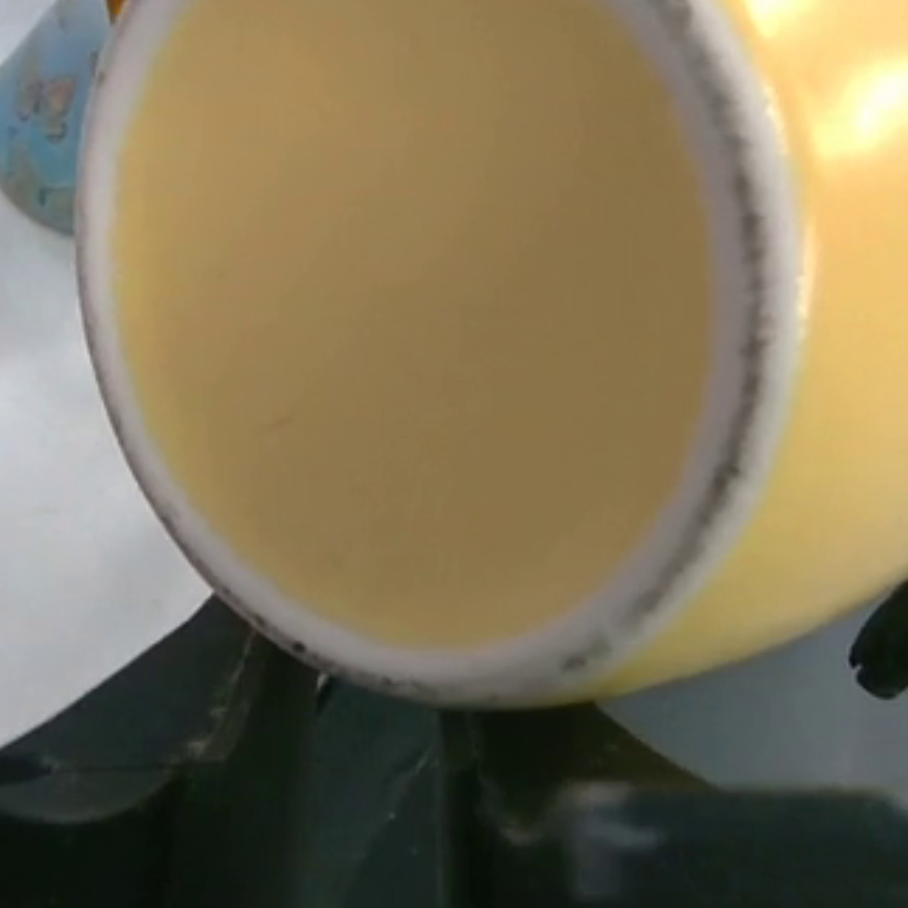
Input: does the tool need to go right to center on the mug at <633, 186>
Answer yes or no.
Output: Yes.
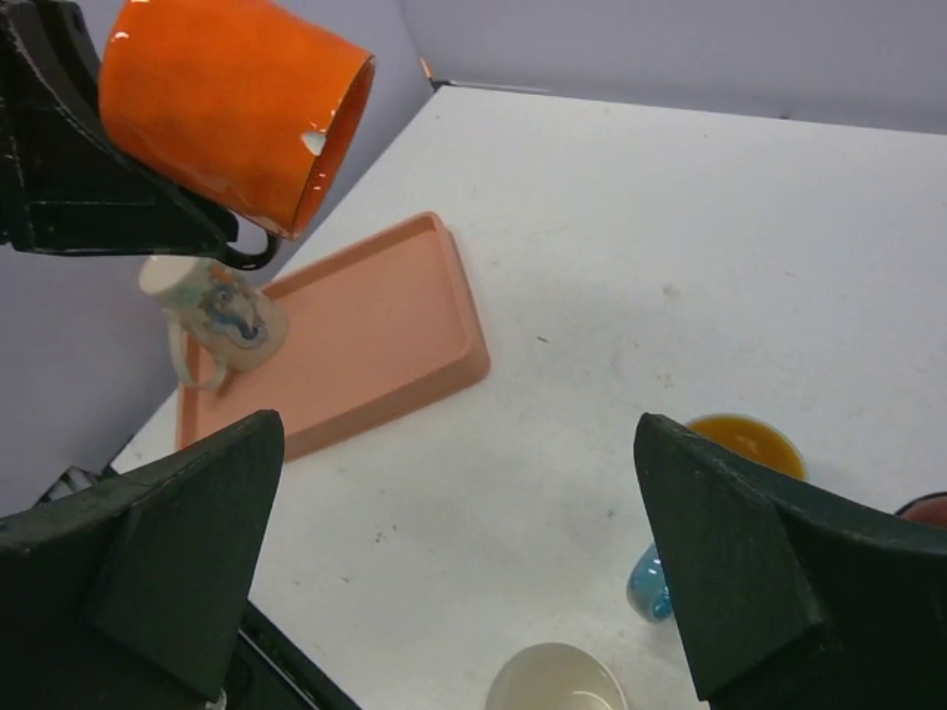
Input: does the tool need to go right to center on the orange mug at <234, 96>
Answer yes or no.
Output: No.
